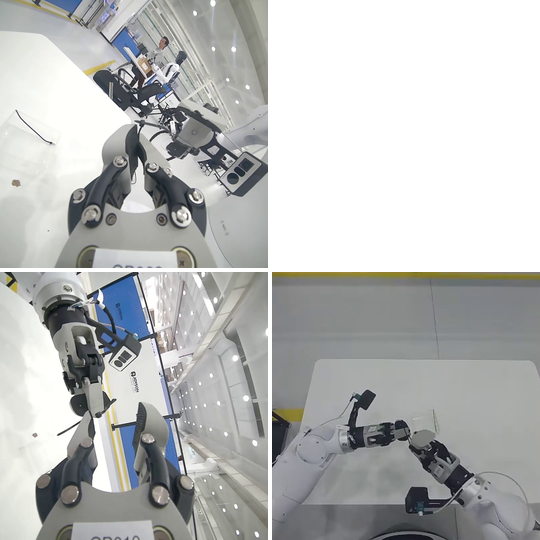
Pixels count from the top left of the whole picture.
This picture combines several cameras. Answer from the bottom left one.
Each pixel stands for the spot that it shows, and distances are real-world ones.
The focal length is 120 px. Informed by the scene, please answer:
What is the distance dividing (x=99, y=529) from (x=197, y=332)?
5171mm

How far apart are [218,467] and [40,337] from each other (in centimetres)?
529.8

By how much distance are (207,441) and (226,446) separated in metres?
0.96

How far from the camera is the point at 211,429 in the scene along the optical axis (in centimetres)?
511.4

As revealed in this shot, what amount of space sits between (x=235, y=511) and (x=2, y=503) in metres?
5.73

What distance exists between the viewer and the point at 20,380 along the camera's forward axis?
0.889ft

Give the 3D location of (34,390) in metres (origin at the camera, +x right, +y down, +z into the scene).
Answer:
(-0.272, -0.043, 0.305)

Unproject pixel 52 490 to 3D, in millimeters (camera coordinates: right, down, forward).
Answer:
(-43, 45, 62)

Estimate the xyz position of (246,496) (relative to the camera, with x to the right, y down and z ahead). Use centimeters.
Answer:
(299.4, 241.0, 338.4)

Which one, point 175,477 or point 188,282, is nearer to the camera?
point 175,477

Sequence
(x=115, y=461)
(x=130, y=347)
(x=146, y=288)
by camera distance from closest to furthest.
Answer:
(x=130, y=347) < (x=115, y=461) < (x=146, y=288)

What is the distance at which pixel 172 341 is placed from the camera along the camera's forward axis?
17.764 feet

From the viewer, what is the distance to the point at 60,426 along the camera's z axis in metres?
0.38

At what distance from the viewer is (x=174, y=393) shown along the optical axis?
6.33 m

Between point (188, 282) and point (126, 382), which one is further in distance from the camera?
point (188, 282)

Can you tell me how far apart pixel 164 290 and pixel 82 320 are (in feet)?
20.13

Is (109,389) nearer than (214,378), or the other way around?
(109,389)

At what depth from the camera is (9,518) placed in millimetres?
199

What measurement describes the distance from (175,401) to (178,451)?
16.422 ft

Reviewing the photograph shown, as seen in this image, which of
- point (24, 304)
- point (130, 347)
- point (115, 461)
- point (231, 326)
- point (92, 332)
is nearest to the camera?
point (92, 332)

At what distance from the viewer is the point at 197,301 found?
3.53 metres

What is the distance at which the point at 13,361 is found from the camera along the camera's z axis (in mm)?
257

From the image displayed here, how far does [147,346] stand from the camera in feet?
5.47
